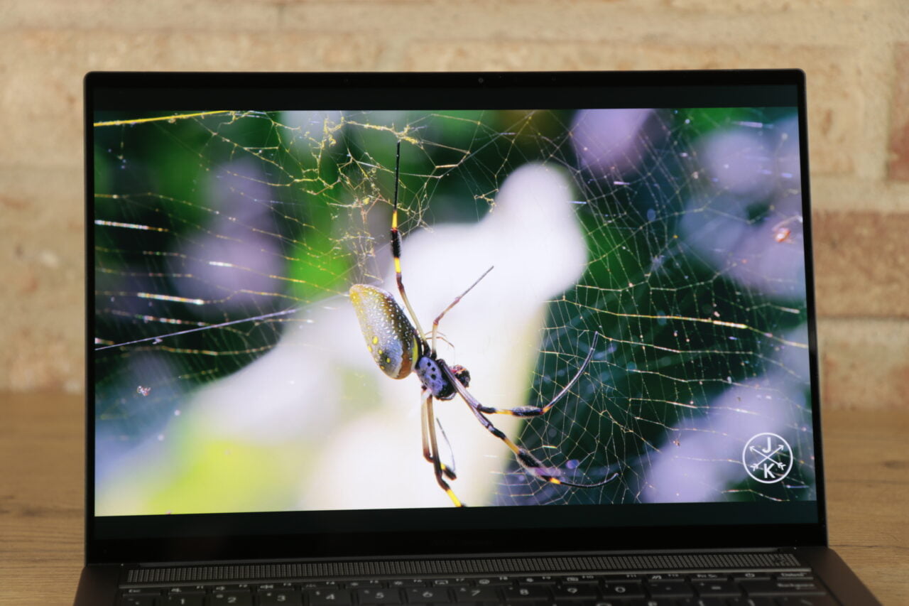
length of the laptop keyboard (millimetres) ... 278
depth of the laptop lid (millimetres) ... 549
the laptop lid longest visible dimension (millimetres) ... 311
viewer distance to the laptop display bezel (millimetres) ... 532
the laptop display bezel length (millimetres) ... 309
the laptop keyboard camera range (millimetres) ... 496
